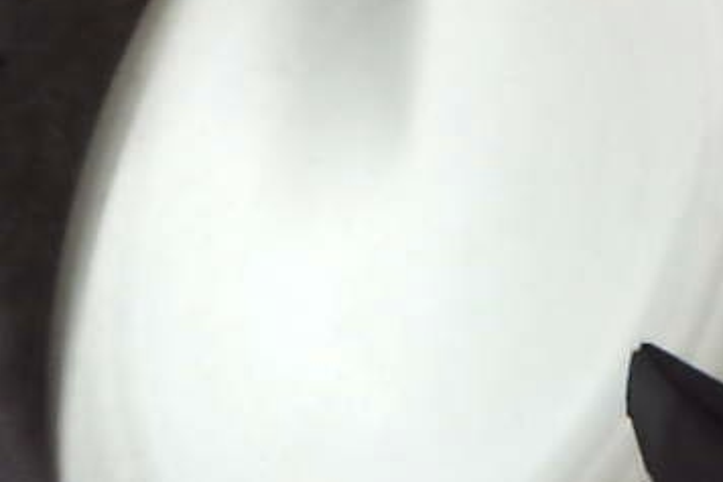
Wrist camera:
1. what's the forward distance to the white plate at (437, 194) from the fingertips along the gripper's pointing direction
~6.0 cm
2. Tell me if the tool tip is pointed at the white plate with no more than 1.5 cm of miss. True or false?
false
